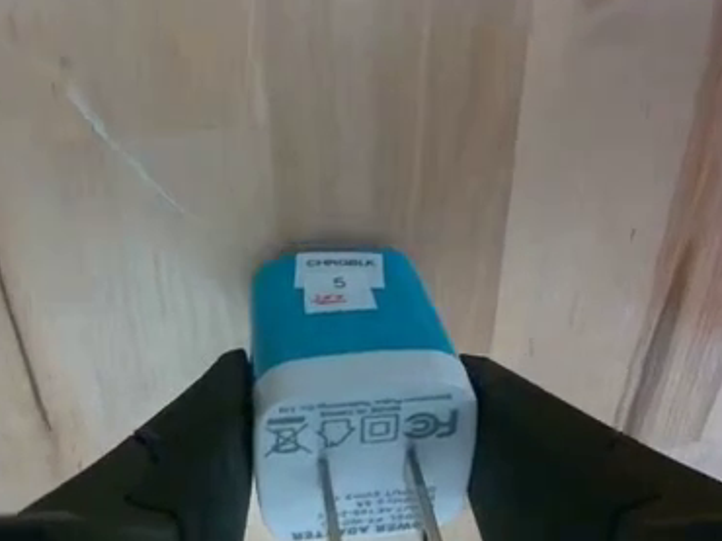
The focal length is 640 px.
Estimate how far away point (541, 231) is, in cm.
12.6
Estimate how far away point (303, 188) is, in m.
0.115
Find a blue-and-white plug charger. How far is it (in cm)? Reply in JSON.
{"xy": [358, 401], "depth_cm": 8.9}
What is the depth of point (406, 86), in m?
0.108
